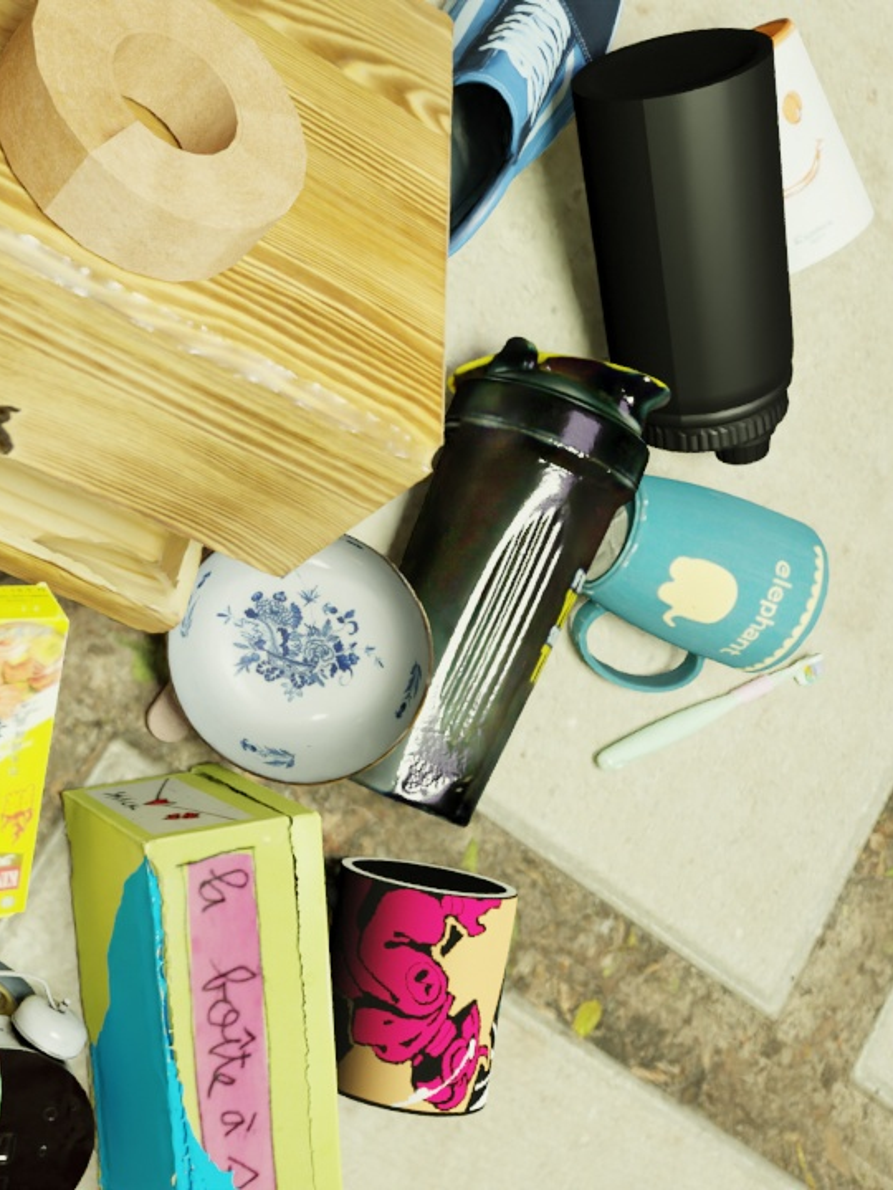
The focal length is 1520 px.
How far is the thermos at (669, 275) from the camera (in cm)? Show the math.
Edge pixels: (694, 30), (724, 462)
Physical size across the line of sight ≈ 20.5 cm
Apparent size = √((724 − 694)² + (462 − 30)²) = 433 px
Distance from the camera = focal length × physical size ÷ apparent size = 1520 × 20.5 ÷ 433 = 72.0 cm
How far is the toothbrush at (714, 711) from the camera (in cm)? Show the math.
Edge pixels: (594, 763), (821, 662)
Physical size across the line of sight ≈ 13.2 cm
Apparent size = √((821 − 594)² + (763 − 662)²) = 248 px
Distance from the camera = focal length × physical size ÷ apparent size = 1520 × 13.2 ÷ 248 = 80.9 cm
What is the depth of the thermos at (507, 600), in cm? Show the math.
Edge pixels: (569, 356), (424, 810)
Physical size across the line of sight ≈ 22.1 cm
Apparent size = √((569 − 424)² + (810 − 356)²) = 477 px
Distance from the camera = focal length × physical size ÷ apparent size = 1520 × 22.1 ÷ 477 = 70.4 cm
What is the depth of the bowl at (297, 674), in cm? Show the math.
Edge pixels: (166, 658), (432, 658)
Physical size across the line of sight ≈ 11.6 cm
Apparent size = 432 − 166 = 266 px
Distance from the camera = focal length × physical size ÷ apparent size = 1520 × 11.6 ÷ 266 = 66.3 cm
